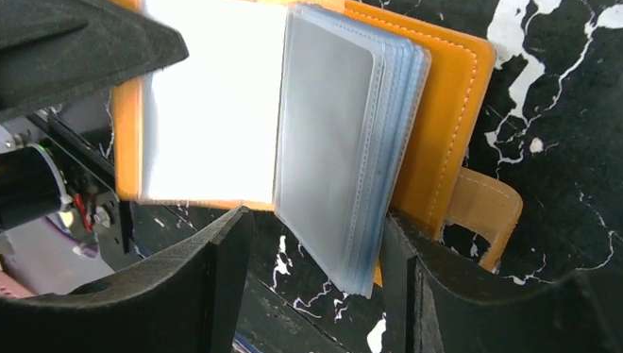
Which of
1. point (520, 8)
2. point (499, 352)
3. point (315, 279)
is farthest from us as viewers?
point (315, 279)

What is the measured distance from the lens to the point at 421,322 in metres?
0.079

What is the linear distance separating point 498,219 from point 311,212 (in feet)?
0.214

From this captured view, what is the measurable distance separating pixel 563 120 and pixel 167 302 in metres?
0.116

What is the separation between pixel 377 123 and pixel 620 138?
0.225 ft

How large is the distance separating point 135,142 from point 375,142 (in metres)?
0.094

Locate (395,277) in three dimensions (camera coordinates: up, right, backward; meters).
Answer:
(-0.027, 0.022, -0.108)

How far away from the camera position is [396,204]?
0.139m

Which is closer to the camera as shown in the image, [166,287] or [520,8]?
[166,287]

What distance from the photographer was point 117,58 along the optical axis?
15.2 centimetres

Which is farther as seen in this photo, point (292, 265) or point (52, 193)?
point (52, 193)

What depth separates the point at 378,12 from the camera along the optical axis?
0.427 feet

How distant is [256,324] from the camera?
0.271 metres

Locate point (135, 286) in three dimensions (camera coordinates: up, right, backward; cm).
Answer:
(-2.0, -3.2, -7.7)

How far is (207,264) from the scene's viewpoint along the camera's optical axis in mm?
97

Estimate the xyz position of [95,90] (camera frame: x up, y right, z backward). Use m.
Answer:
(0.030, -0.075, -0.145)

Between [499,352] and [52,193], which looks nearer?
[499,352]

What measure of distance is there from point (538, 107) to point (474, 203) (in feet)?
0.117

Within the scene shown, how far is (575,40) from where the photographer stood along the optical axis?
10.8 cm

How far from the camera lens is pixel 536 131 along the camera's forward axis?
4.84 inches

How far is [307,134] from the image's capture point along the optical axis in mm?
148

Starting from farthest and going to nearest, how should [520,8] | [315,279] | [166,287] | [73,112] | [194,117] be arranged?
[73,112], [315,279], [194,117], [520,8], [166,287]

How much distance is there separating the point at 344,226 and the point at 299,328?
0.417ft
